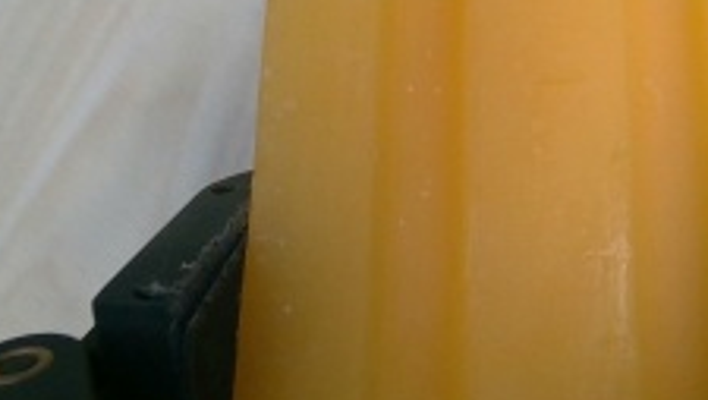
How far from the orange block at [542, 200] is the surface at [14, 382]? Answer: ~5.4cm.
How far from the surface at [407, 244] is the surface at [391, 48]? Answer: ~2.3cm.
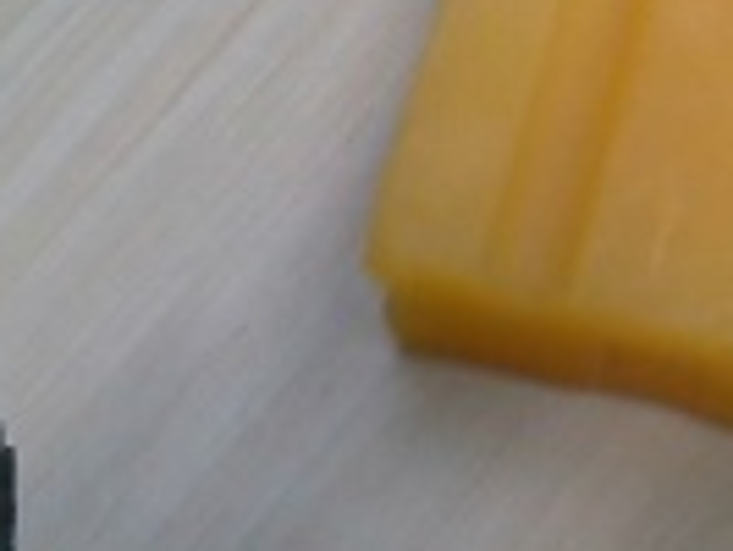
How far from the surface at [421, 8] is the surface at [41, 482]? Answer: ~9.2cm.
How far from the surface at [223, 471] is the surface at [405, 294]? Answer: ~3.9cm.
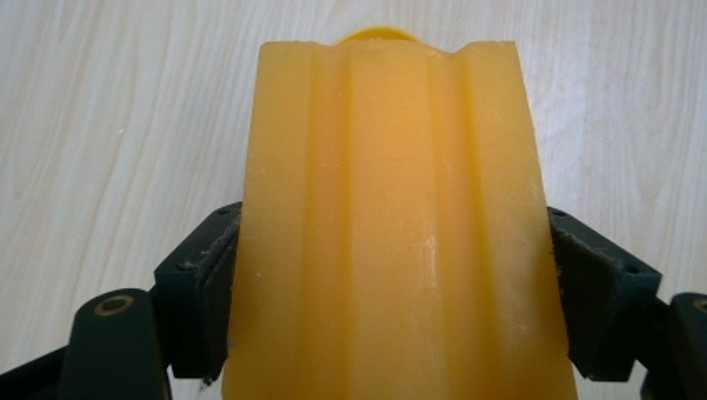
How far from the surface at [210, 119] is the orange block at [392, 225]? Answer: ~17.0cm.
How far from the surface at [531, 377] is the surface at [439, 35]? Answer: ~19.3cm.
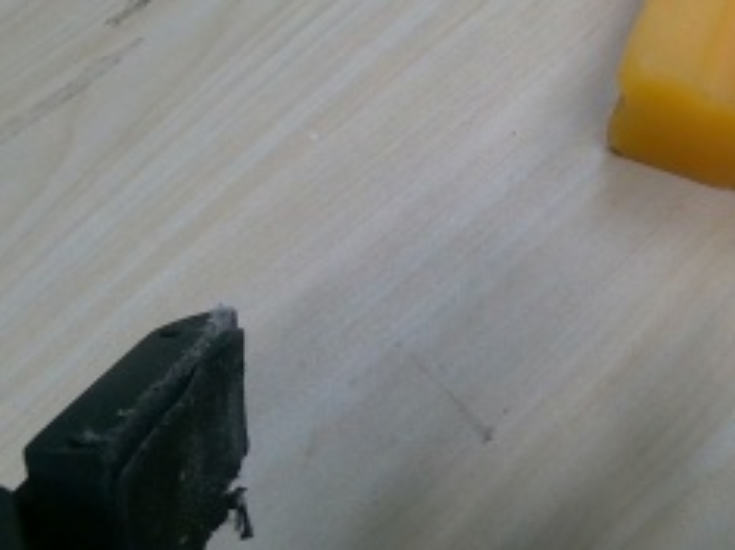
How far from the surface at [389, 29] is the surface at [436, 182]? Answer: ~4.9cm.
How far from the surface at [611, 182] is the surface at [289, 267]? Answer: ~7.5cm.
